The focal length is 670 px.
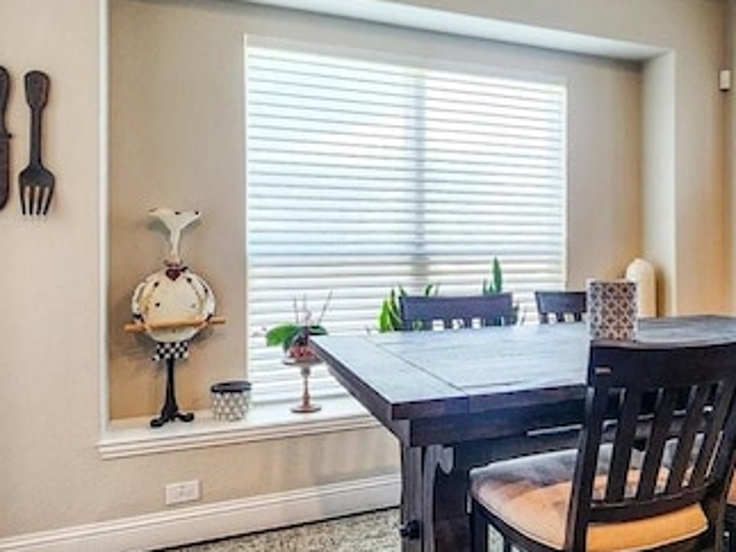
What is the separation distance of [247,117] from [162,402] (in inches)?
57.2

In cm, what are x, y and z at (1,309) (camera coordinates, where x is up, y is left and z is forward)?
(-14, 138, 281)

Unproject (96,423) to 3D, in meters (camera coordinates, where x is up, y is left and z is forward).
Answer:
(-0.61, 1.08, 2.88)

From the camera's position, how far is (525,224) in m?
4.01

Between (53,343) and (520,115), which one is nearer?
(53,343)

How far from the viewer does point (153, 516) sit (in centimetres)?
294

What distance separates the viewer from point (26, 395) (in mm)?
2814

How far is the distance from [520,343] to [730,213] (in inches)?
98.8

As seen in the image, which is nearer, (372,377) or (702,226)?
(372,377)

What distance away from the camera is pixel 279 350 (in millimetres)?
3600

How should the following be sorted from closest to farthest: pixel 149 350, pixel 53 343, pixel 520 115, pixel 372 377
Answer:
pixel 372 377, pixel 53 343, pixel 149 350, pixel 520 115

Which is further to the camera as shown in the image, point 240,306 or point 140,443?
point 240,306

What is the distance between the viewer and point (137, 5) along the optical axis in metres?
3.36

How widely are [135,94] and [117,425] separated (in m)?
1.52

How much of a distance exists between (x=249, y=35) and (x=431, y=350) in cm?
213

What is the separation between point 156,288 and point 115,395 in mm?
583

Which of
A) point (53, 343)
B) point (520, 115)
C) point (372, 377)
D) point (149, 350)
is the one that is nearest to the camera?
point (372, 377)

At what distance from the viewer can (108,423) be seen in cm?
310

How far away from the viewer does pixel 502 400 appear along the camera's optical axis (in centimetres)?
143

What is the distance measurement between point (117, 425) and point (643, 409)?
8.22 ft

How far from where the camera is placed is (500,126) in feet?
13.0

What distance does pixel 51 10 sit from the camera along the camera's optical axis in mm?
2896

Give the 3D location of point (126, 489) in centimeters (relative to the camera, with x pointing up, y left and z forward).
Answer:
(-90, 99, 292)
